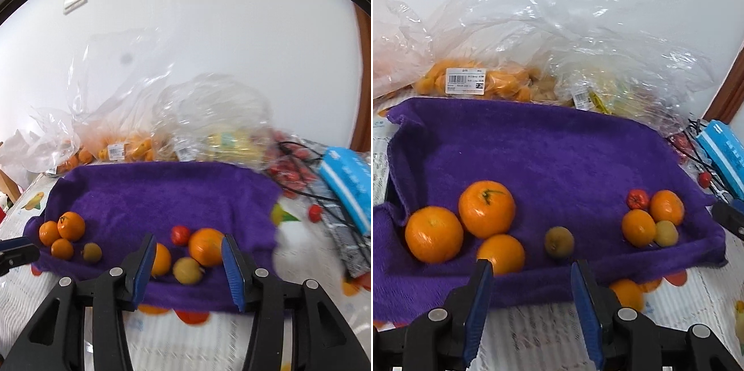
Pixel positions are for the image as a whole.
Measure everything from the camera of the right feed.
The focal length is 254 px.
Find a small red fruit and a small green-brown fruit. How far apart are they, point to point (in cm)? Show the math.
Small red fruit: pixel (637, 200), depth ≈ 25.1 cm
Small green-brown fruit: pixel (559, 242), depth ≈ 19.0 cm
Offset across the image ≈ 9.6 cm
Depth offset = 25.1 - 19.0 = 6.1 cm
Total distance = sqrt(offset across the image^2 + depth offset^2) = sqrt(9.6^2 + 6.1^2) = 11.4 cm
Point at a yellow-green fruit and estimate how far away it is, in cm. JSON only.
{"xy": [666, 234], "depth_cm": 22.6}
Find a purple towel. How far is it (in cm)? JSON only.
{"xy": [536, 155], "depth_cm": 27.9}
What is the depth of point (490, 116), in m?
0.274
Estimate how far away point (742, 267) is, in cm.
26.2
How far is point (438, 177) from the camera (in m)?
0.225
